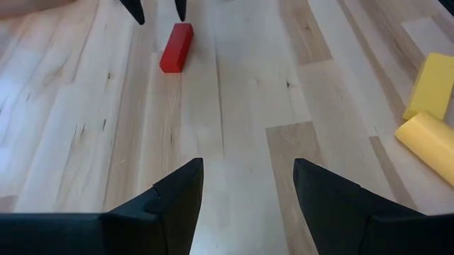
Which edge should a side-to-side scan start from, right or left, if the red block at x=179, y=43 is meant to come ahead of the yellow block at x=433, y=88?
Left
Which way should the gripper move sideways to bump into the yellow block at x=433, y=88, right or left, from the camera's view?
Right
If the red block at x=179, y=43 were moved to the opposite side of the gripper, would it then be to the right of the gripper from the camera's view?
Yes
